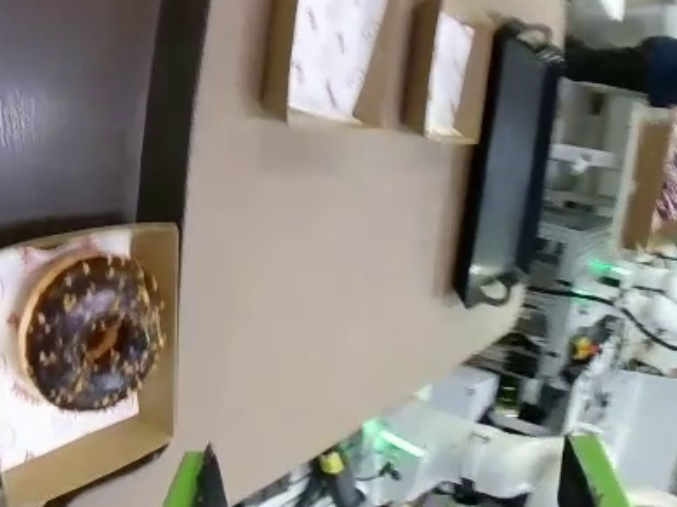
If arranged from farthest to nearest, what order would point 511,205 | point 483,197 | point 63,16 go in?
point 511,205 > point 483,197 > point 63,16

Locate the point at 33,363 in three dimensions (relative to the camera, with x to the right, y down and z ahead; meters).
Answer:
(-0.161, 0.057, 0.302)

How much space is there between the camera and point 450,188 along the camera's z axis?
30.76 inches

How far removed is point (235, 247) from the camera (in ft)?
1.555

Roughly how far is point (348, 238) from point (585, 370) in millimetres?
2409

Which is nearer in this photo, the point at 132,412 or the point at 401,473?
the point at 132,412

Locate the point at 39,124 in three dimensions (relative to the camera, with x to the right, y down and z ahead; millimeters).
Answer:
(-164, -69, 313)

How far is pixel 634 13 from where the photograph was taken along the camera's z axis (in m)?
3.641

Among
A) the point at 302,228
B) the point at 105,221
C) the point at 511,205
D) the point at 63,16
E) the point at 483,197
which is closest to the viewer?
the point at 63,16

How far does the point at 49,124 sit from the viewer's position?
0.319m

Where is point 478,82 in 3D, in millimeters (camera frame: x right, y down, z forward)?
(168, -210, 737)

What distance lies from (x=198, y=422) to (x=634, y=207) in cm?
223.3

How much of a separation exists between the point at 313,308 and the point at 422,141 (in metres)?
0.246

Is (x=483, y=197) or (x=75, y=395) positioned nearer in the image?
(x=75, y=395)

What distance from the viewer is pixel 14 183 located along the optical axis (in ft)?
1.008

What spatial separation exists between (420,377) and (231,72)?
52.8 centimetres

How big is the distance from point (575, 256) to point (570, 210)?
0.250m

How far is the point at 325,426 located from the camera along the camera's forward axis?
637 mm

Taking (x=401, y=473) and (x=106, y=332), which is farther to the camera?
(x=401, y=473)

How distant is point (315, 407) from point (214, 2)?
389 millimetres

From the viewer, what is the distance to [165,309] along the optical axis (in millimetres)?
373

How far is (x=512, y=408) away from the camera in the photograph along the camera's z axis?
8.832 feet

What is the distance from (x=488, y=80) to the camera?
2.502 feet
